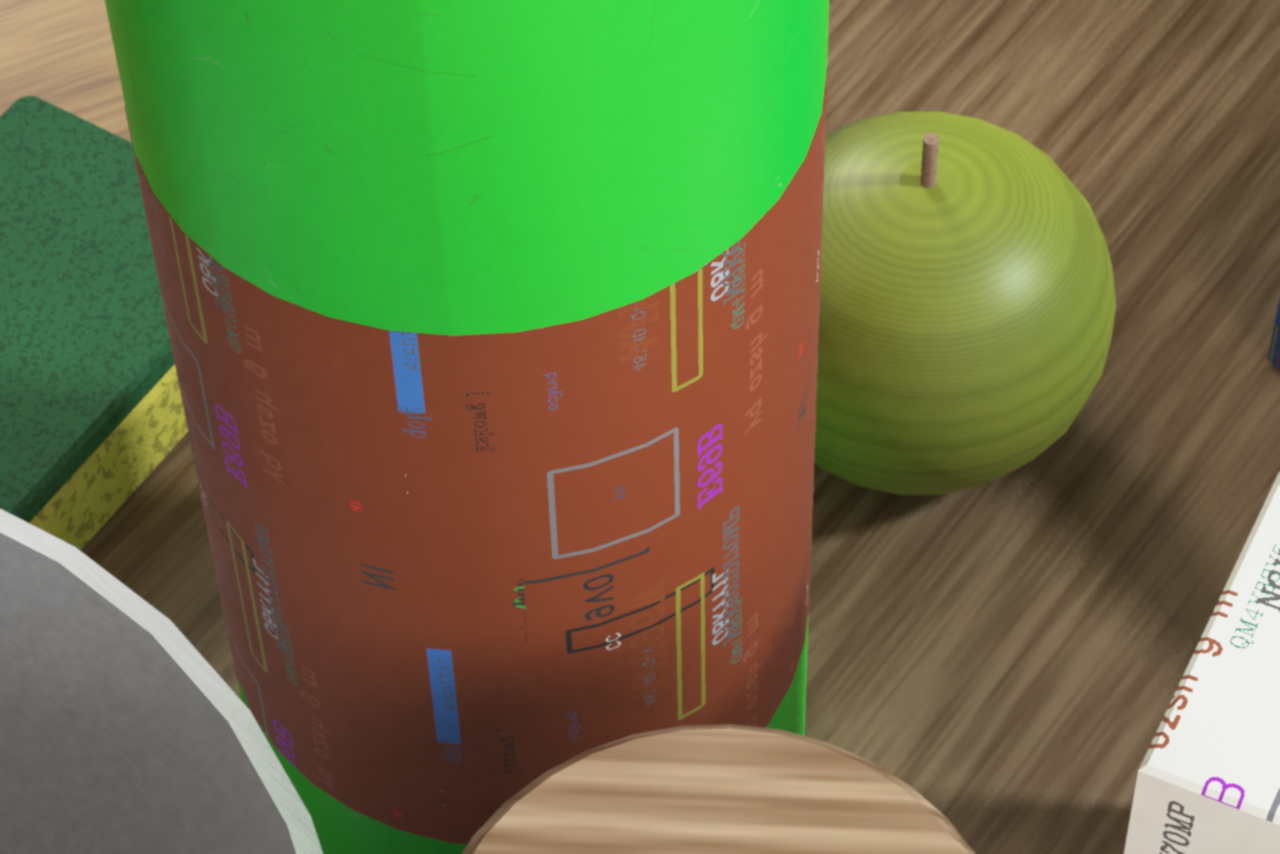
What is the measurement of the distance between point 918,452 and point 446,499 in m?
0.139

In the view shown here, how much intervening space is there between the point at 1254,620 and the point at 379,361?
0.370ft

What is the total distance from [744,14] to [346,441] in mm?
80

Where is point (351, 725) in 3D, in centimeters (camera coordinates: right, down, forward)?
(-4.0, 4.2, 48.6)

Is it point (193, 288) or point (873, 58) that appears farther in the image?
point (873, 58)

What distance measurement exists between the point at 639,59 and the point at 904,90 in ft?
0.887

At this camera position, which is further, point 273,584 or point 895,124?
point 895,124

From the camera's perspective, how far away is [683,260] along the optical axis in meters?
0.413

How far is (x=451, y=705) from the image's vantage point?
47.3 centimetres

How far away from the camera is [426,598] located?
0.453 meters

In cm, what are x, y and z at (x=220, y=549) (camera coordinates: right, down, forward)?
(-5.8, 1.7, 48.3)

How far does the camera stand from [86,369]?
576 mm

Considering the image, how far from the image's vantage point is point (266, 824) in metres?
0.428

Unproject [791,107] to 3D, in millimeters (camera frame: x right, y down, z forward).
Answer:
(18, -38, 414)

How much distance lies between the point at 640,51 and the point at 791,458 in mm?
103

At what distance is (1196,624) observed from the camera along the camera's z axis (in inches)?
22.48

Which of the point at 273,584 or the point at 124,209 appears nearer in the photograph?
the point at 273,584

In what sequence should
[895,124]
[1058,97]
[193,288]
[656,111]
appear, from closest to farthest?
1. [656,111]
2. [193,288]
3. [895,124]
4. [1058,97]

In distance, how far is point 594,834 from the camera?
433mm

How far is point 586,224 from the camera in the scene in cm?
39.9

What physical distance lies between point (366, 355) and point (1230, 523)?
21.5cm

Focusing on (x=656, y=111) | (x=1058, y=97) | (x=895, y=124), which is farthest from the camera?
(x=1058, y=97)

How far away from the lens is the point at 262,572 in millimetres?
471
